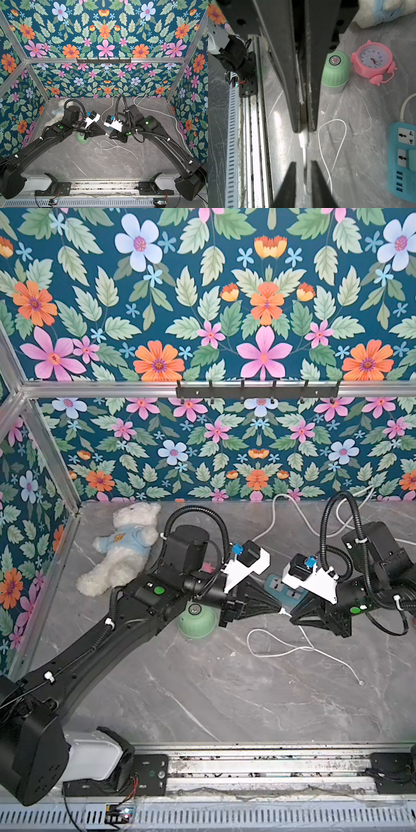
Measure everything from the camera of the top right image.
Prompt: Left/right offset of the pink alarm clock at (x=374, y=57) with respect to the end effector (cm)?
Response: right by 23.3cm

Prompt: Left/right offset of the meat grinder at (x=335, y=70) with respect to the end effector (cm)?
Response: right by 8.7cm

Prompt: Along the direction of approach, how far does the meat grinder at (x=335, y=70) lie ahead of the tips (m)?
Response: 0.234m

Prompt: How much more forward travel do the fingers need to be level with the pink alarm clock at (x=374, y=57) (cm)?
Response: 33.1cm

